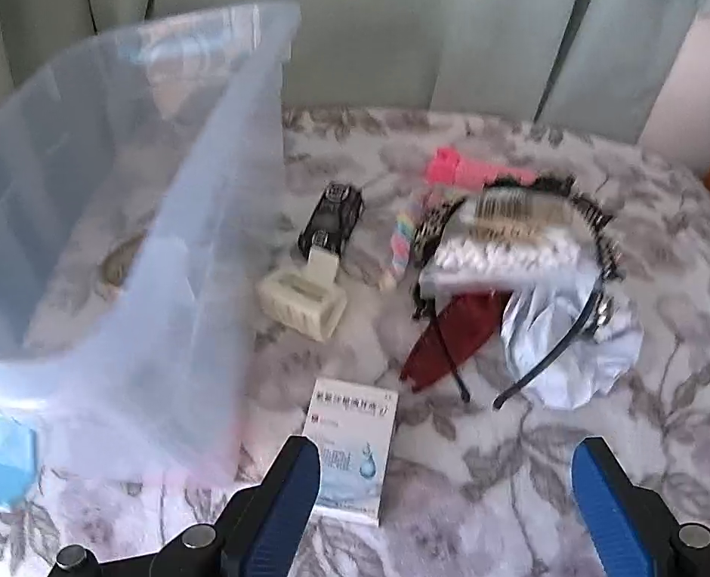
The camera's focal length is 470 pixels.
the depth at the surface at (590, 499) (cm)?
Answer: 8.7 cm.
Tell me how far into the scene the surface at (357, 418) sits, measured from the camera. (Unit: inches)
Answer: 9.5 in.
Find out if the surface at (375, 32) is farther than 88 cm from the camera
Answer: No.
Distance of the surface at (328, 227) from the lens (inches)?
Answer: 13.5 in.
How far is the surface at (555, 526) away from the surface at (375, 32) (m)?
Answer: 0.412 m.
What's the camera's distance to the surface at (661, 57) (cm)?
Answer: 35.5 cm.
